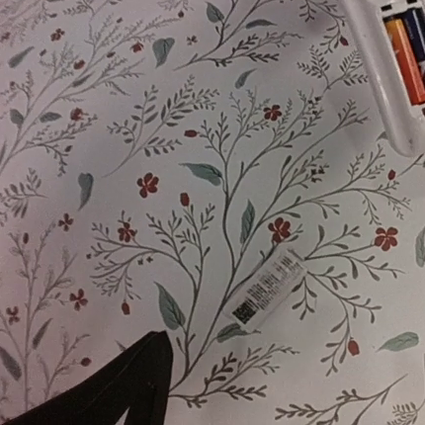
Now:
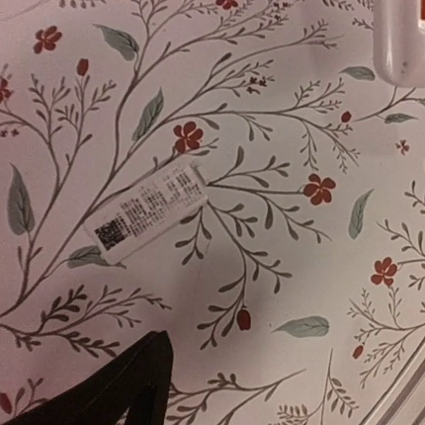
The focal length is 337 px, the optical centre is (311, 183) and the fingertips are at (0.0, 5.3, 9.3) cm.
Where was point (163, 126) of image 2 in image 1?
[259, 227]
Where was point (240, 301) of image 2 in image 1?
[348, 335]
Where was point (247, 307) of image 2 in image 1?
[354, 338]
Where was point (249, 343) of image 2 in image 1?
[361, 364]
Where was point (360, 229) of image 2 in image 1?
out of view
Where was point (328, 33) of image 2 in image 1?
[358, 109]
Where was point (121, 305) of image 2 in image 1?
[263, 359]
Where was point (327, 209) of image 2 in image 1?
[396, 250]
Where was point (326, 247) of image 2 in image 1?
[402, 279]
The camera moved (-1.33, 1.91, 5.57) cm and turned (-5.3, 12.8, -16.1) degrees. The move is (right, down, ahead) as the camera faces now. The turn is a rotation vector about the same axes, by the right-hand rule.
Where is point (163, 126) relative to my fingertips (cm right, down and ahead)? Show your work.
Same point in image 1: (259, 227)
Lens distortion: too large to triangulate
Depth ≈ 14.9 cm
Right of the camera ≈ -7.1 cm
Down from the camera ≈ -2.7 cm
Offset = (right, down, depth) − fingertips = (-7.1, -2.7, 14.9) − (0.0, 5.3, 9.3) = (-7.1, -8.0, 5.6) cm
Would closing now pinch that exact spot? no
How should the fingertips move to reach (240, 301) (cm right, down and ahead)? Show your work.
Same point in image 1: (348, 335)
Lens distortion: too large to triangulate
Depth ≈ 15.1 cm
Right of the camera ≈ -3.4 cm
Down from the camera ≈ 5.6 cm
Offset = (right, down, depth) − fingertips = (-3.4, 5.6, 15.1) − (0.0, 5.3, 9.3) = (-3.4, 0.3, 5.8) cm
Would closing now pinch that exact spot? no
